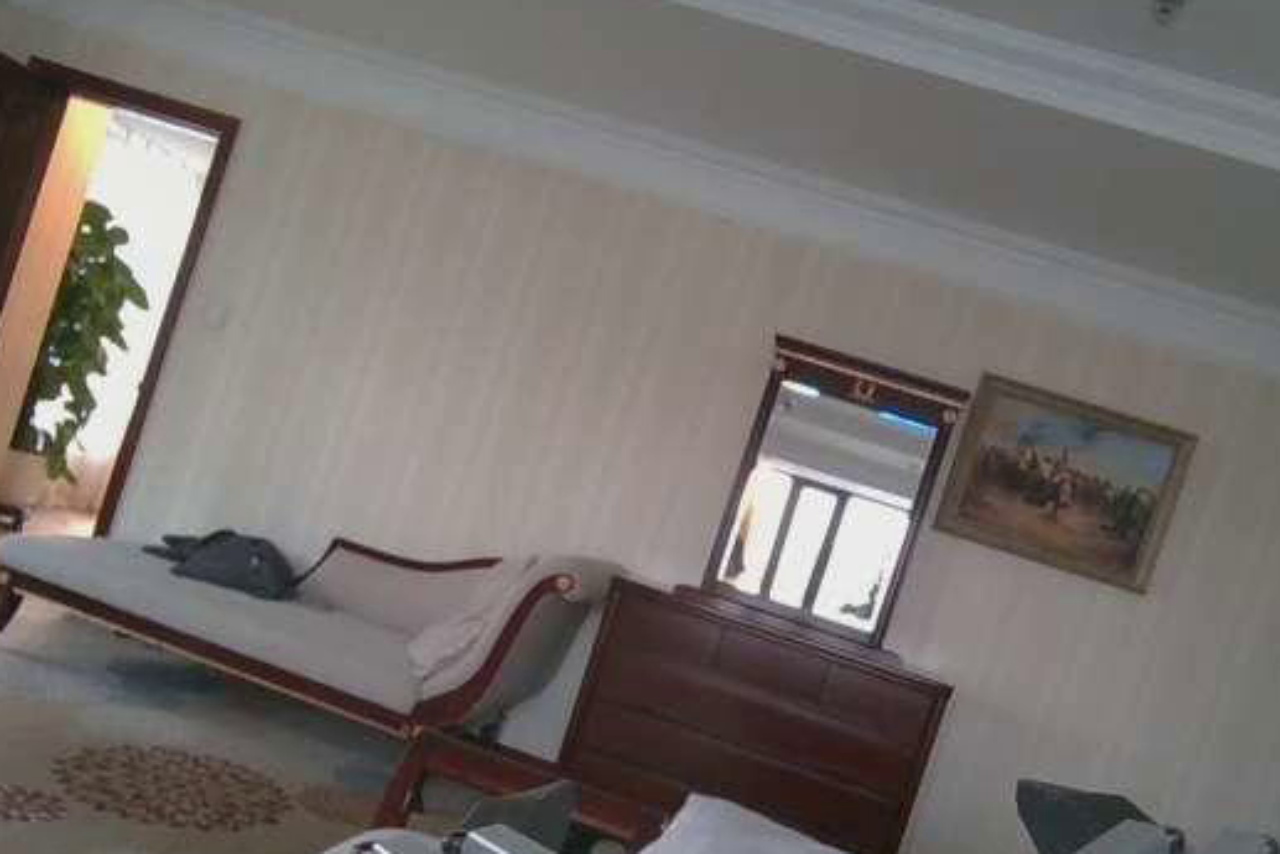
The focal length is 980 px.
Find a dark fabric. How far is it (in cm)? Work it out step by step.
Location: (226, 558)
Edge pixels: (164, 541), (293, 577)
Apparent span = sqrt((293 - 164)^2 + (577 - 541)^2) = 134 px
True span ≈ 46.0 cm
Depth = focal length * true span / apparent span = 980 * 46.0 / 134 = 336.4 cm
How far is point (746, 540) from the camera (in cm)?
346.2
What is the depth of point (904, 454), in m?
3.419
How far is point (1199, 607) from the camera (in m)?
3.363
